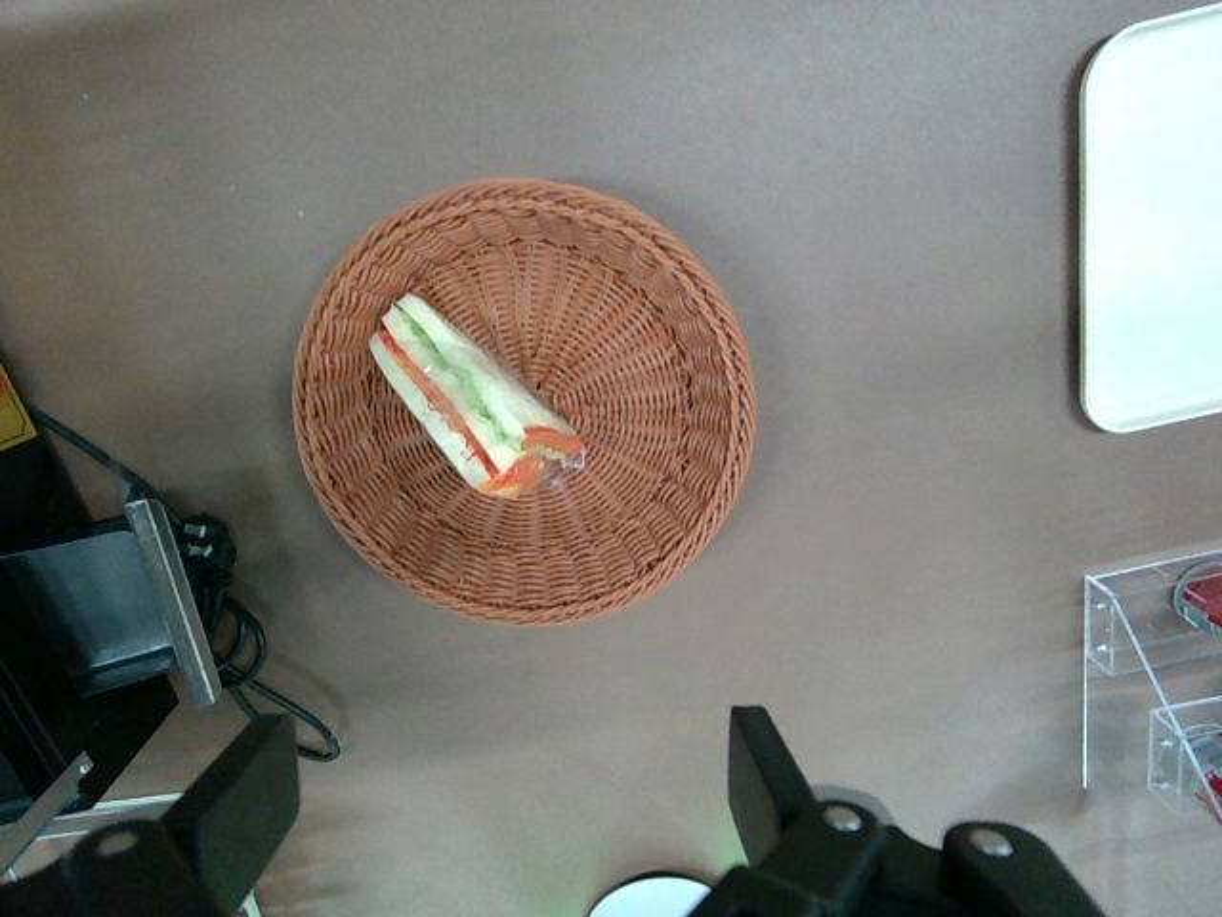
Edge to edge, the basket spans 11.4 in.
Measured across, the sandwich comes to 2.4 in.
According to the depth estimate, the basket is 21.1 in from the camera.
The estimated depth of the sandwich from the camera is 16.6 in.
